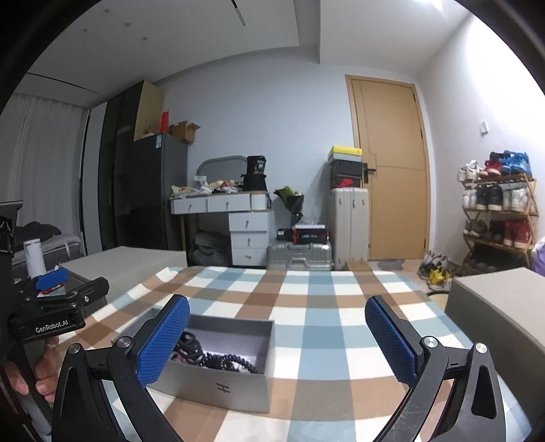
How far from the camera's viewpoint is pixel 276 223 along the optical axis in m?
2.12

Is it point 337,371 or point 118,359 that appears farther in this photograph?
point 337,371

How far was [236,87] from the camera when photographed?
2.00 metres

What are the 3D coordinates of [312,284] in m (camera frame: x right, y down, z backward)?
(0.086, 0.123, -0.508)

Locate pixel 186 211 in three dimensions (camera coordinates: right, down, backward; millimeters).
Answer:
(-848, -220, -1800)

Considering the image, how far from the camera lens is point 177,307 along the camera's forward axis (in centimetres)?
9.1

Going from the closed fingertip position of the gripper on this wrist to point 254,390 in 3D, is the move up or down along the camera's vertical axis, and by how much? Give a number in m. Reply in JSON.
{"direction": "down", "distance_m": 0.102}

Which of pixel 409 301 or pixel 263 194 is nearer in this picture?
pixel 409 301

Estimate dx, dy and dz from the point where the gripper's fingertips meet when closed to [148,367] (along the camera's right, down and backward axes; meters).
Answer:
(-0.051, 0.014, 0.072)

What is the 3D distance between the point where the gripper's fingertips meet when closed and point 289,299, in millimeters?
321

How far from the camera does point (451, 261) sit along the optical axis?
146.1 cm

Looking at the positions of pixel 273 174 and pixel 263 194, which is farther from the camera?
pixel 273 174

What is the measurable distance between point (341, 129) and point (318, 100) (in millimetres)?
426

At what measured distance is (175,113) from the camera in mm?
2132

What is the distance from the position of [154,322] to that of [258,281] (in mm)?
478

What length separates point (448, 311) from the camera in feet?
1.03

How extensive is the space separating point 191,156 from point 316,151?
4.634 ft

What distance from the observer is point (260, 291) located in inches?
18.72

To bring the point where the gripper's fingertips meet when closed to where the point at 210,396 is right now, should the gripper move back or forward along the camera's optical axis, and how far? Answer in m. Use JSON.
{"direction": "forward", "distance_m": 0.026}

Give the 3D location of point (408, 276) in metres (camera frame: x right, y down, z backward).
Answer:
(1.145, 0.359, -1.568)

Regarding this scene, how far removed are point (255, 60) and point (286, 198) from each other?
185.8 cm

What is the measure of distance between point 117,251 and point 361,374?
35.69 inches

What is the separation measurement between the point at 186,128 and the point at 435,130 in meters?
2.83

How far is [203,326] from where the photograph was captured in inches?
9.69

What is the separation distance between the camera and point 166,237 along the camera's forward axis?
1846mm

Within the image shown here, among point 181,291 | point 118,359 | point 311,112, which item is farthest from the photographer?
point 311,112

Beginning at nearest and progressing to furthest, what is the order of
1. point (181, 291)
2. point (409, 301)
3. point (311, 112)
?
point (409, 301)
point (181, 291)
point (311, 112)
